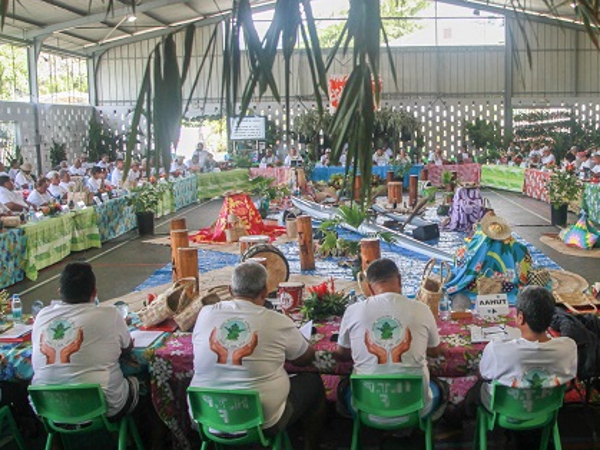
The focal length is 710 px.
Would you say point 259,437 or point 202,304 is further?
point 202,304

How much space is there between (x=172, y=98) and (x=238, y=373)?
6.80 feet

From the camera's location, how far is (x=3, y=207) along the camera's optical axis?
33.5 ft

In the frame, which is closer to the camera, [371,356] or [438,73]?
[371,356]

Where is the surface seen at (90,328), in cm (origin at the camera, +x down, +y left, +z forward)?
(50, 100, 359)

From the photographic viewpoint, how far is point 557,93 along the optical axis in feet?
80.4

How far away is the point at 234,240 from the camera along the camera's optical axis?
10.7m

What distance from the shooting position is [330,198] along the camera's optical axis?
13661mm

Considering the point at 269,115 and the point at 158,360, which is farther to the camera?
the point at 269,115

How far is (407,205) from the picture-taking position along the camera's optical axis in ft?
43.3

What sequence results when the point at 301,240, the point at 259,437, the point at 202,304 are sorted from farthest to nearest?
the point at 301,240 → the point at 202,304 → the point at 259,437

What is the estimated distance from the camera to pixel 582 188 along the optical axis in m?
12.9

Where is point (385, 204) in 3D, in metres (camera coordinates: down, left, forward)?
(-0.38, -1.57, 12.81)

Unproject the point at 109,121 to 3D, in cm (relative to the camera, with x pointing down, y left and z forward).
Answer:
(-368, 664, 2589)

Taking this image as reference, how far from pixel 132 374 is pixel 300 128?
17.4 m

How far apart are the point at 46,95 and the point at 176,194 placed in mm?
9487

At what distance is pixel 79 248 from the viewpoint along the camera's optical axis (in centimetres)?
1112

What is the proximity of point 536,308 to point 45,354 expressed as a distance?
2.33 metres

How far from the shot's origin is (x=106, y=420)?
3.60 m

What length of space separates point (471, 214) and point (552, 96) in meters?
15.7

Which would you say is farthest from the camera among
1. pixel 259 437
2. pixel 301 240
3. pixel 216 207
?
pixel 216 207

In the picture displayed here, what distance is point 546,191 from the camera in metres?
15.3

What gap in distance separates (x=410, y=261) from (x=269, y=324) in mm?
5834
